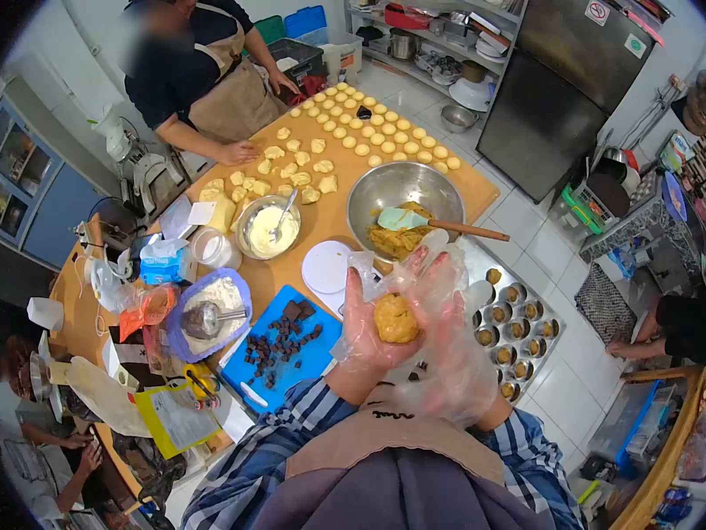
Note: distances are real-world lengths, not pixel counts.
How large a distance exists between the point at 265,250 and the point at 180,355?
0.35m

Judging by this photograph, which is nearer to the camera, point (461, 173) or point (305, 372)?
point (305, 372)

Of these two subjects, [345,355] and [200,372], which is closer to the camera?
[345,355]

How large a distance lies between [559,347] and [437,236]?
141.2 centimetres

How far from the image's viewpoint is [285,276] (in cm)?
67.1

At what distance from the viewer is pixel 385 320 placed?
28.4 centimetres

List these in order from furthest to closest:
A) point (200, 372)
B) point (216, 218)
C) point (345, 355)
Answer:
point (216, 218), point (200, 372), point (345, 355)

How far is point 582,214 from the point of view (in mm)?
1116

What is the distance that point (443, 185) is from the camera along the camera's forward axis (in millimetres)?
612

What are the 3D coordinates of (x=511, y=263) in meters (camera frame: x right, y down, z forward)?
(0.904, -0.008, 1.360)

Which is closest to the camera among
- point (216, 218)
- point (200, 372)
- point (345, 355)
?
point (345, 355)

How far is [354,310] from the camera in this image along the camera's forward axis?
0.31 meters

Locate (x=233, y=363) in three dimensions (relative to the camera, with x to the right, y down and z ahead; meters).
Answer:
(-0.292, 0.237, 0.583)

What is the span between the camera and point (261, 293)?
64.9cm

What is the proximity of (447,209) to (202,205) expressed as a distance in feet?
2.26

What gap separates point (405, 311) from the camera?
0.919 feet

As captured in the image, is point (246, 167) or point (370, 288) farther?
point (246, 167)

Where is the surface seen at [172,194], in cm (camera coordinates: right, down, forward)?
(-129.6, -50.2, 157.3)

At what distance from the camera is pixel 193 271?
0.67 m

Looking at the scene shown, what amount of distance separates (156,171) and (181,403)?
199.3 cm

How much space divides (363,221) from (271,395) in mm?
468

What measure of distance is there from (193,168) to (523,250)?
2.25 m

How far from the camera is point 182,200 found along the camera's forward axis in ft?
2.48
